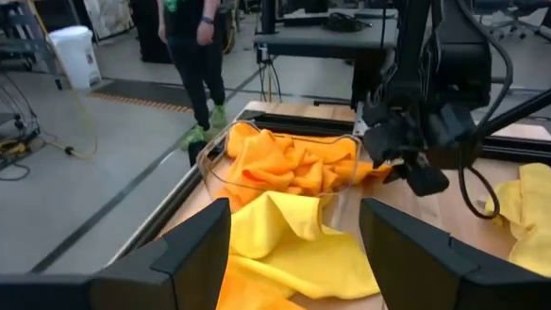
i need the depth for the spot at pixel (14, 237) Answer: I'd say 65.5 in.
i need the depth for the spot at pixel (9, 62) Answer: I'd say 158.8 in.
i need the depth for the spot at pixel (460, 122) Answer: I'd say 14.7 in.
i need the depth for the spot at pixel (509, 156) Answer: I'd say 25.2 in.
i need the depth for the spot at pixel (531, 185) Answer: I'd say 21.9 in.
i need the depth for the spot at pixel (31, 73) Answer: I'd say 160.2 in.
